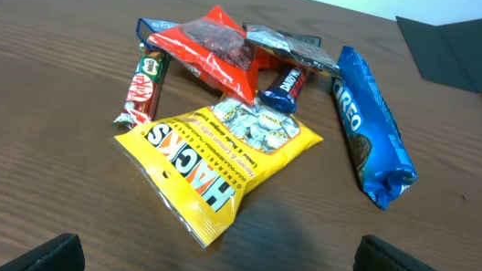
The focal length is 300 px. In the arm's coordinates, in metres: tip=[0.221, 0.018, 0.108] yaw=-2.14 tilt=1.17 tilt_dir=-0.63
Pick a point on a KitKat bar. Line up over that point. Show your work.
KitKat bar: at (141, 89)
Where the gripper would land: below the picture
Gap right in the picture ≈ -0.059 m
Gap up in the picture ≈ 0.189 m
Picture right, in the arm's axes = (cos(yaw), sin(yaw)) = (cos(-2.14), sin(-2.14)) = (-0.539, -0.842)
Picture up, in the arm's axes = (-sin(yaw), cos(yaw)) = (0.842, -0.539)
Move = gap right · picture right + gap up · picture up = -0.059 · (-0.539, -0.842) + 0.189 · (0.842, -0.539) = (0.191, -0.052) m
Goal = tip + move = (0.221, 0.018) + (0.191, -0.052) = (0.412, -0.034) m
Length of the move = √(0.191² + (-0.052)²) = 0.198 m
Lined up before the move (within 0.02 m)? 0.198 ≥ 0.02, so no
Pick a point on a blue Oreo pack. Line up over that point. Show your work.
Blue Oreo pack: at (370, 126)
Where the gripper would land: below the picture
Gap right in the picture ≈ 0.156 m
Gap up in the picture ≈ 0.158 m
Picture right, in the arm's axes = (cos(yaw), sin(yaw)) = (cos(-2.14), sin(-2.14)) = (-0.539, -0.842)
Picture up, in the arm's axes = (-sin(yaw), cos(yaw)) = (0.842, -0.539)
Move = gap right · picture right + gap up · picture up = 0.156 · (-0.539, -0.842) + 0.158 · (0.842, -0.539) = (0.049, -0.217) m
Goal = tip + move = (0.221, 0.018) + (0.049, -0.217) = (0.270, -0.199) m
Length of the move = √(0.049² + (-0.217)²) = 0.222 m
Lined up before the move (within 0.02 m)? 0.222 ≥ 0.02, so no
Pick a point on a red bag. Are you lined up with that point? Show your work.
Red bag: at (209, 44)
Where the gripper would land: below the picture
Gap right in the picture ≈ 0.001 m
Gap up in the picture ≈ 0.226 m
Picture right, in the arm's axes = (cos(yaw), sin(yaw)) = (cos(-2.14), sin(-2.14)) = (-0.539, -0.842)
Picture up, in the arm's axes = (-sin(yaw), cos(yaw)) = (0.842, -0.539)
Move = gap right · picture right + gap up · picture up = 0.001 · (-0.539, -0.842) + 0.226 · (0.842, -0.539) = (0.190, -0.123) m
Goal = tip + move = (0.221, 0.018) + (0.190, -0.123) = (0.411, -0.105) m
Length of the move = √(0.190² + (-0.123)²) = 0.226 m
Lined up (within 0.02 m)? 0.226 ≥ 0.02, so no
